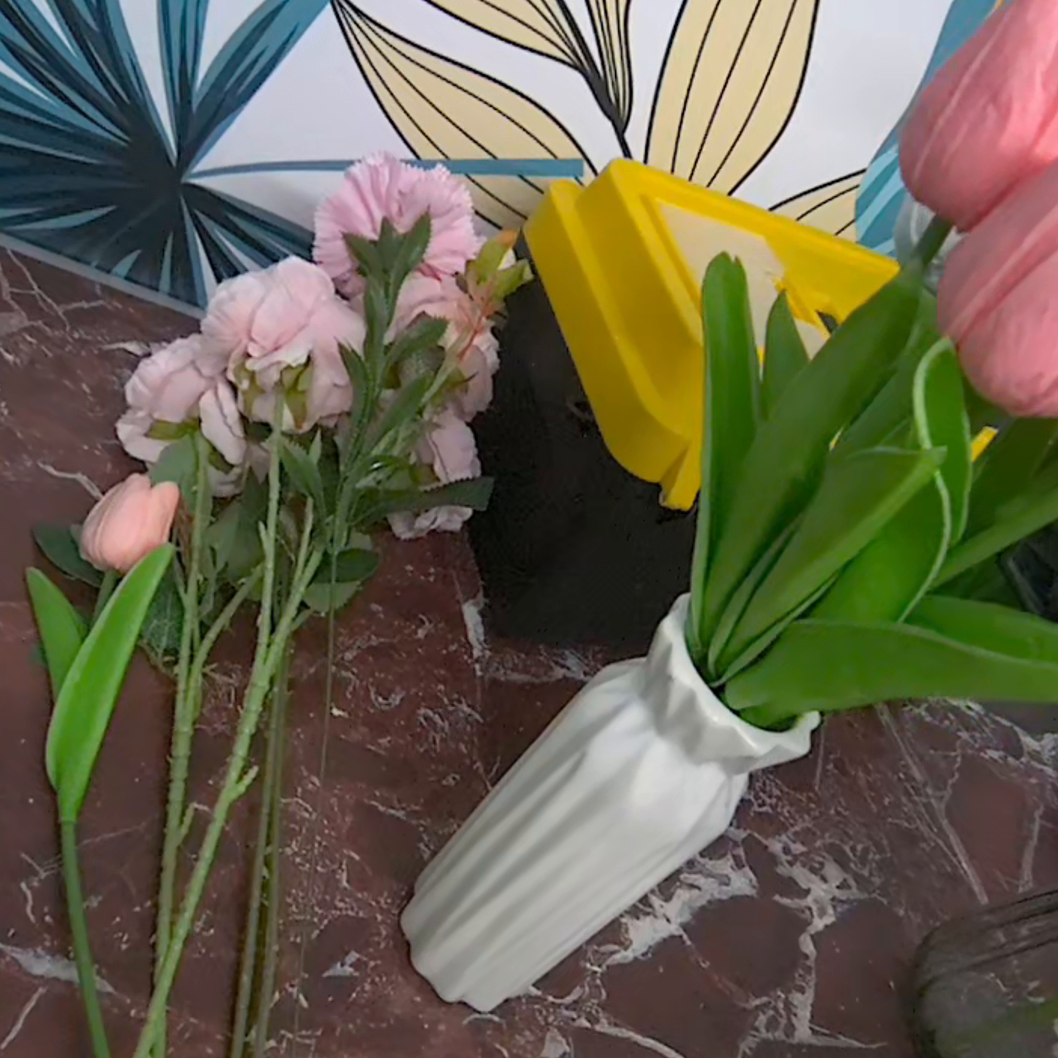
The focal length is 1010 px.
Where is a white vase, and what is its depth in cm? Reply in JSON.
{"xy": [618, 795], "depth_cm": 30.6}
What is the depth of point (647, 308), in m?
0.435
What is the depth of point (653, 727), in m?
0.299
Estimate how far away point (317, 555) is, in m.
0.430
